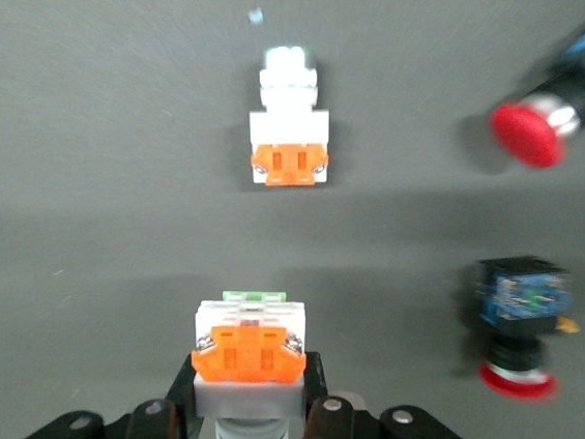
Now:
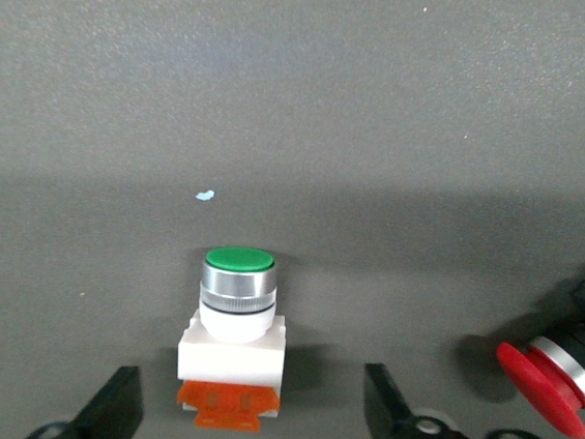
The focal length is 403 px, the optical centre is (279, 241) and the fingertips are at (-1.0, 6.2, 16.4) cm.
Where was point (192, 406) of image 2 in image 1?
[262, 168]
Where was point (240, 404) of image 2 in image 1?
[298, 161]
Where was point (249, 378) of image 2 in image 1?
[303, 139]
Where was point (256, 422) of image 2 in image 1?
[311, 177]
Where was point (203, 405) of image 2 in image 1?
[270, 166]
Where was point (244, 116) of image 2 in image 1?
out of view
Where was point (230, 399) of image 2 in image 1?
[290, 157]
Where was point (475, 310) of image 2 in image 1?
[474, 92]
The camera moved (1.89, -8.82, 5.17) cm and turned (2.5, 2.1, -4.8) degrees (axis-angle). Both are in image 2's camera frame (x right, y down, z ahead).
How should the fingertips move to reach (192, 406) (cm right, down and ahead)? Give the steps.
Match in image 1: (262, 168)
Lens distortion: small
With the camera's turn undone = (262, 168) rotated by (-2.5, -2.1, 4.8) degrees = (253, 184)
Parallax in y = 184 - 406 = -222 px
Pixels from centre = 184 - 241 = -57 px
Depth = (focal length * move down - pixels from centre * move ahead) / parallax = (403 * (-8.82) - (-57) * 5.17) / (-222) = (-3554.46 - (-294.69)) / (-222) = -3259.77 / (-222) = 14.7 cm
Right of the camera = (x - centre x) * depth / focal length = (192 - 279) * 14.7 / 403 = -3.2 cm
Down from the camera = (y - centre y) * depth / focal length = (406 - 241) * 14.7 / 403 = 6.0 cm
From the fingertips = (right, down, depth) - fingertips = (-3.2, 6.0, 14.7) - (-1.0, 6.2, 16.4) = (-2.2, -0.2, -1.7) cm
Between the fingers? maybe
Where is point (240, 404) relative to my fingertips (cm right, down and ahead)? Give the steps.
Match in image 1: (298, 161)
Lens distortion: small
With the camera's turn undone = (298, 161) rotated by (-2.5, -2.1, 4.8) degrees = (289, 180)
Parallax in y = 180 - 404 = -224 px
Pixels from centre = 180 - 241 = -61 px
Depth = (focal length * move down - pixels from centre * move ahead) / parallax = (403 * (-8.82) - (-61) * 5.17) / (-224) = (-3554.46 - (-315.37)) / (-224) = -3239.09 / (-224) = 14.5 cm
Right of the camera = (x - centre x) * depth / focal length = (240 - 279) * 14.5 / 403 = -1.4 cm
Down from the camera = (y - centre y) * depth / focal length = (404 - 241) * 14.5 / 403 = 5.9 cm
From the fingertips = (right, down, depth) - fingertips = (-1.4, 5.9, 14.5) - (-1.0, 6.2, 16.4) = (-0.4, -0.3, -1.9) cm
Between the fingers? yes
